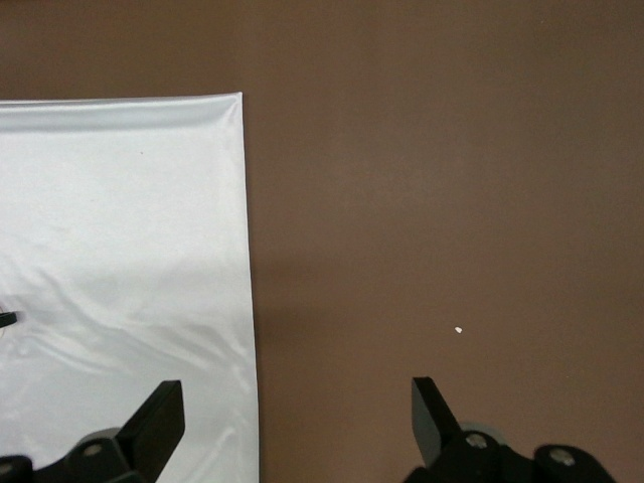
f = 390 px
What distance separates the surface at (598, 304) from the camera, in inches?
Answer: Around 22.5 inches
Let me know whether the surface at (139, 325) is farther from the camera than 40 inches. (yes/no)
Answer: No
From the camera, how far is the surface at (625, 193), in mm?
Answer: Around 562 millimetres
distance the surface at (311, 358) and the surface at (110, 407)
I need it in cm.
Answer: Around 31.1 centimetres
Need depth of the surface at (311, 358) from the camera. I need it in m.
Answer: Around 0.578 metres
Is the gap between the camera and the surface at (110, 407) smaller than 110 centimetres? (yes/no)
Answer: Yes
